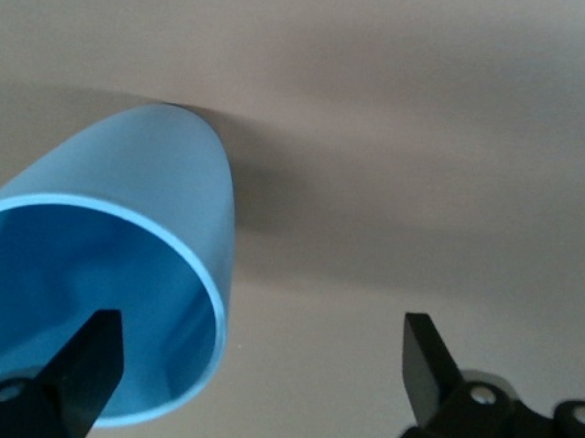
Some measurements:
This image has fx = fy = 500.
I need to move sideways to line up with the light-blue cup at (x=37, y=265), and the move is 8 centimeters left.
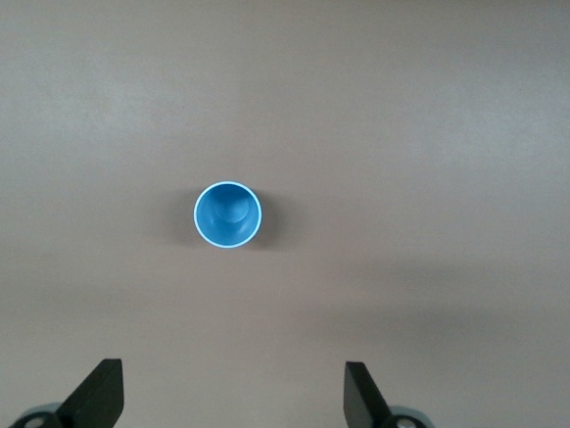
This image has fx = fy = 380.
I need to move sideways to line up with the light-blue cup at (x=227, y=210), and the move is 3 centimeters left.
